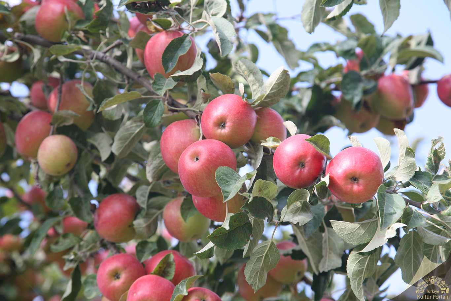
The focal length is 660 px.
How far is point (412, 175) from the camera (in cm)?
78.9
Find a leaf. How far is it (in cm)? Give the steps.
Location: (261, 264)
Endpoints: (251, 286), (272, 240)
Size in the image = sqrt((272 - 251)^2 + (286 - 240)^2) = 51 px
Real size ≈ 6.4 cm
Depth = focal length * real size / size in the image = 660 * 6.4 / 51 = 82.8 cm
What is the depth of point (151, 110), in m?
0.96
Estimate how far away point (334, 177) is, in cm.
78.4
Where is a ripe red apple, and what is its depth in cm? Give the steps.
Location: (204, 166)
Endpoints: (187, 191), (221, 142)
Size in the image = sqrt((221 - 187)^2 + (191 - 142)^2) = 60 px
Real size ≈ 7.5 cm
Depth = focal length * real size / size in the image = 660 * 7.5 / 60 = 82.5 cm
